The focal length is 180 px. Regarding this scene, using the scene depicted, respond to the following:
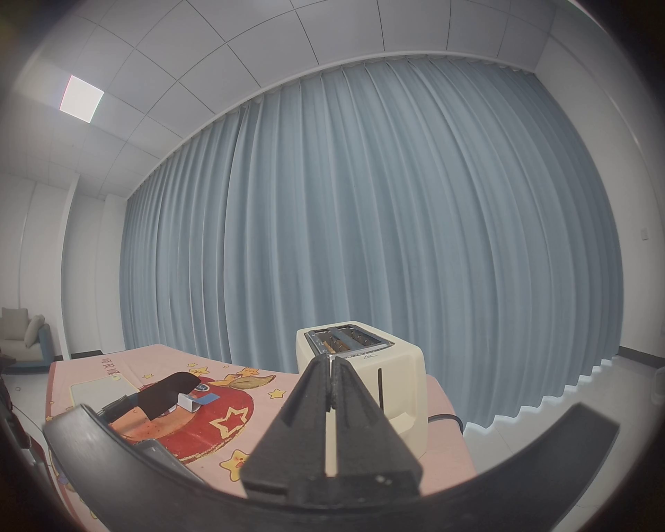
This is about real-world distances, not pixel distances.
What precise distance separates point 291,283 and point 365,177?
0.723 meters

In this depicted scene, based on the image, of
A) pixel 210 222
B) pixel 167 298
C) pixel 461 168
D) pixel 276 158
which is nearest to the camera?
pixel 461 168

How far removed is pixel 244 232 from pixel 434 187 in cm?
121.8

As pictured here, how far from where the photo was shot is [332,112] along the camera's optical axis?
1053mm

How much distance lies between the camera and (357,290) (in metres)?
0.903

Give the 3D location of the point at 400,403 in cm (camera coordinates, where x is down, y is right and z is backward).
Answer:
(13.8, 6.9, -14.6)

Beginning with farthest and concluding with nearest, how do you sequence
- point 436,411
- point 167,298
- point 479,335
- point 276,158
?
point 167,298, point 276,158, point 479,335, point 436,411

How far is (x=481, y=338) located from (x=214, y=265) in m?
1.716

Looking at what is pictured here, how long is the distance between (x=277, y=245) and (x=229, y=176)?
0.798m

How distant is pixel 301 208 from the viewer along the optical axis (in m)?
1.006

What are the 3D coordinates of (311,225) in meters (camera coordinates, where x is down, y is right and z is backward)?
(-0.224, -0.115, -0.988)

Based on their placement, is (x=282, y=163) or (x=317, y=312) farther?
(x=282, y=163)

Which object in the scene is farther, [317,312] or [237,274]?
[237,274]

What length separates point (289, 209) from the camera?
3.431 feet

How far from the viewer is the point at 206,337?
3.708ft

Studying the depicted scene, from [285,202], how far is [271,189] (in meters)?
0.155

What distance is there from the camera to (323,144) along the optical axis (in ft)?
3.410

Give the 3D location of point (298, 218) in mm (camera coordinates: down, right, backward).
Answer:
(-279, -201, -1024)

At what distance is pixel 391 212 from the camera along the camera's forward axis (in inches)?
35.45

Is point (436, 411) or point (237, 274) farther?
point (237, 274)

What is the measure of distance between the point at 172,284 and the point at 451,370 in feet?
7.286

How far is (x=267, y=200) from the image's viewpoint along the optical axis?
3.687ft

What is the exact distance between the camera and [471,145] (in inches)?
30.21
